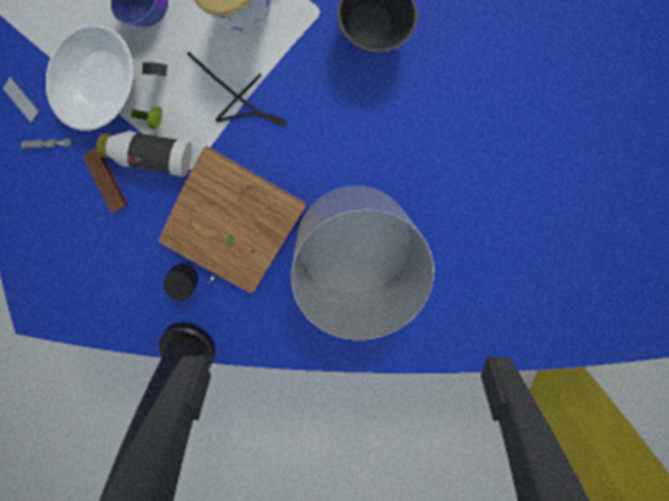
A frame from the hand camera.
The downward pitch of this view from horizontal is 69 degrees.
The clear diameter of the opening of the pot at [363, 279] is 0.154 m.
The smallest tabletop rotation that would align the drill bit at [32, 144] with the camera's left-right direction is 4 degrees.
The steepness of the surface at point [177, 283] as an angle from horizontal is 1 degree.
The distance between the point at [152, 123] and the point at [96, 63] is 0.128 m.
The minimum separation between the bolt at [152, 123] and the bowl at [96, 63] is 0.015 m.
